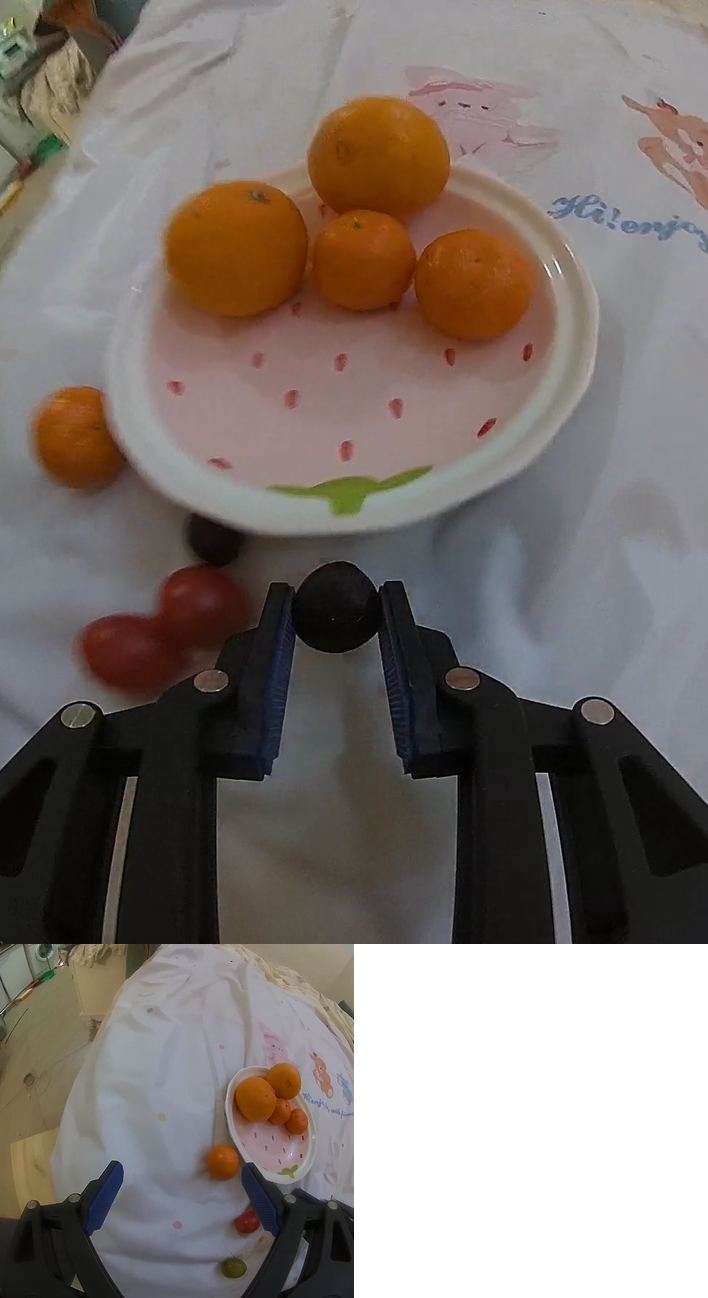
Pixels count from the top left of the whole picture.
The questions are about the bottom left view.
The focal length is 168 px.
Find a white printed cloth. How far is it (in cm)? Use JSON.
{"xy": [166, 1066], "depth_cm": 21.2}
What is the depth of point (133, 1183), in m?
0.16
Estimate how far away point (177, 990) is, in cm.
27.8
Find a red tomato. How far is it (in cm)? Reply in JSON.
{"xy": [247, 1221], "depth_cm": 16.7}
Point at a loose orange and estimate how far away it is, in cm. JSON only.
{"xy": [222, 1161], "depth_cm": 17.6}
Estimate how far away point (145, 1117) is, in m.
0.18
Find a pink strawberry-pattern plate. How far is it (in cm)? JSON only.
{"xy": [305, 1161], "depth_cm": 21.7}
